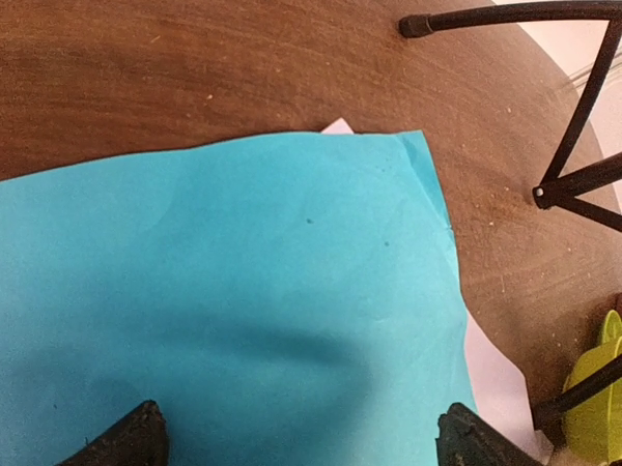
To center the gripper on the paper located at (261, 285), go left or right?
Left.
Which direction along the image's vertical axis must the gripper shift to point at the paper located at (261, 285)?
Up.
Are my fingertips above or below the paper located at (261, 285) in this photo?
Below.
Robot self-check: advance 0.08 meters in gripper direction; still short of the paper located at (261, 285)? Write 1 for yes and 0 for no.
0
